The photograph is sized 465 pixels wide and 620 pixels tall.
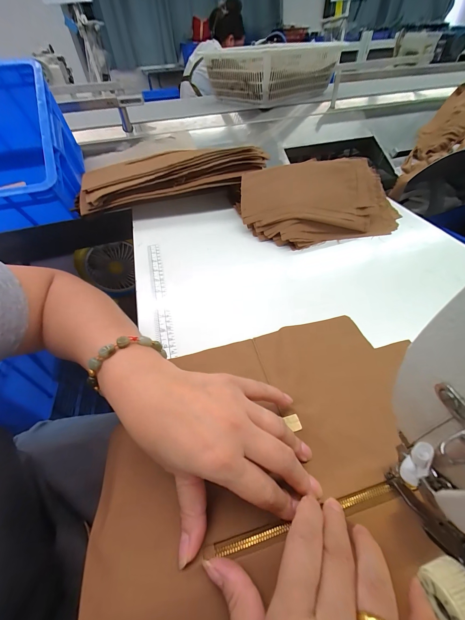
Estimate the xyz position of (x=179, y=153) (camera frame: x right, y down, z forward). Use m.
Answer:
(-0.114, -0.334, 0.521)

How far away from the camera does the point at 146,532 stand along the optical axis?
0.187m

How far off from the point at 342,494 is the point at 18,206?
66.7 cm

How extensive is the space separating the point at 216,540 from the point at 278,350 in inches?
6.82

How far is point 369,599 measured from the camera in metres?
0.127

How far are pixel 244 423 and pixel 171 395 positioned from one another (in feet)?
0.196

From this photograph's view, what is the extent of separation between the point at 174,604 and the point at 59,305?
0.263 meters

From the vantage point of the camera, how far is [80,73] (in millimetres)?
1502

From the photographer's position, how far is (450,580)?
0.082m

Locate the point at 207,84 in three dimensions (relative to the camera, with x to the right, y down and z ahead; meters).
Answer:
(-0.169, -1.505, 1.634)

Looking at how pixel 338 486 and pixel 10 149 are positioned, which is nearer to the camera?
pixel 338 486

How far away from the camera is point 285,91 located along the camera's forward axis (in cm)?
81.6

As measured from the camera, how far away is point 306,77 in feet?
2.781

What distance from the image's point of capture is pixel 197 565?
0.565ft

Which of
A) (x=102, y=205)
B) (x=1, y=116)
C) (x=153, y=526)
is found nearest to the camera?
(x=153, y=526)

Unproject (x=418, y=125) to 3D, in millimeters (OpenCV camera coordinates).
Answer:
(655, -650, 865)

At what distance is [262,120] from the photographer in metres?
0.828

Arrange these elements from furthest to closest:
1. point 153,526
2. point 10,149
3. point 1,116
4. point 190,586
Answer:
point 10,149, point 1,116, point 153,526, point 190,586

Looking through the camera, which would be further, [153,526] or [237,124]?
[237,124]

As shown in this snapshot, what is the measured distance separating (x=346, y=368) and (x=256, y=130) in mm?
897

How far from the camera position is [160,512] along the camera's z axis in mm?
193

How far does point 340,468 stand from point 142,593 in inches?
6.69

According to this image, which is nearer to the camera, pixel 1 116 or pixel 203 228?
pixel 203 228
